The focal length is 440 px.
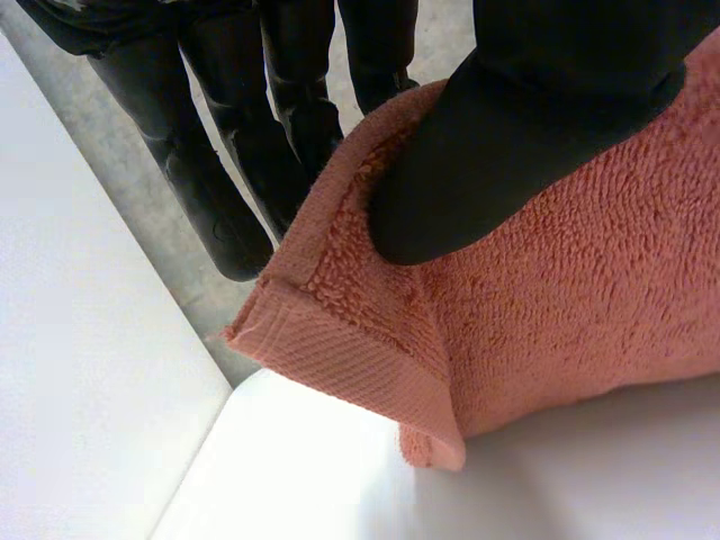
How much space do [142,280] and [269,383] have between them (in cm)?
21.1

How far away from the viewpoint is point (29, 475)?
0.304 metres

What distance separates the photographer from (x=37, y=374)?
0.353 meters

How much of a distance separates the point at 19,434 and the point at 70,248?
0.728ft

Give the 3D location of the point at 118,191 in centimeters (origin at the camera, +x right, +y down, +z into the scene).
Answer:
(-33.5, -11.3, 60.6)

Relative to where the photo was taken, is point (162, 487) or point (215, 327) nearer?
point (162, 487)

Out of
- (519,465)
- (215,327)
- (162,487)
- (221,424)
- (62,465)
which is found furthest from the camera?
(215,327)

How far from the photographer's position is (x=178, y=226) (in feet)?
2.031

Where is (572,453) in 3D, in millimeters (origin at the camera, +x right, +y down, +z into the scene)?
(108, 92, 224)

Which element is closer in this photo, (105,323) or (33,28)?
(105,323)

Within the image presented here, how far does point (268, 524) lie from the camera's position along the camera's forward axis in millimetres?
301

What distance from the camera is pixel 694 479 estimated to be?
0.184 metres

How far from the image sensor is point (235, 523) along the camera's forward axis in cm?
32.2

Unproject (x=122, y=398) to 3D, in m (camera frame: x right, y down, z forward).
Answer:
(-0.231, 0.121, 0.424)

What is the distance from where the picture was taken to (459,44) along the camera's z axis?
584 millimetres

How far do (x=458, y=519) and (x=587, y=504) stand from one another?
6.3 centimetres

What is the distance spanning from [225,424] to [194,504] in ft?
0.472

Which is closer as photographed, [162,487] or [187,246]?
[162,487]

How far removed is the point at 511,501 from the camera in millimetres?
217

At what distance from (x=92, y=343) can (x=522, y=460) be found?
39.8cm

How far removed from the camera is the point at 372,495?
0.274 meters

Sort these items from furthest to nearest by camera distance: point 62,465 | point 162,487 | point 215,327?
point 215,327, point 162,487, point 62,465

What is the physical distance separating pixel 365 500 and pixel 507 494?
9.3 cm
